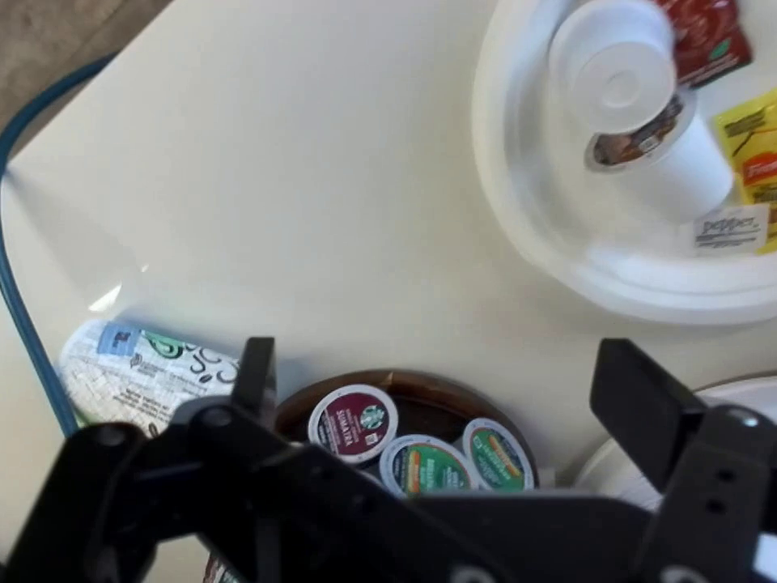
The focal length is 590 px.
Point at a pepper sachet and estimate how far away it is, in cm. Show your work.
Pixel: (731, 227)
Edges: (731, 207), (733, 252)
Apparent size = sqrt((733 - 731)**2 + (252 - 207)**2) = 45 px
Actual size ~ 2.3 cm
Depth = focal length * actual size / apparent size = 590 * 2.3 / 45 = 30.2 cm
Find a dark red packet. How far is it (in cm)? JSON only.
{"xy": [711, 40], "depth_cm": 25.3}
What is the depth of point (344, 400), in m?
0.34
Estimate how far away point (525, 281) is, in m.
0.33
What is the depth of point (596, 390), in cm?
15.9
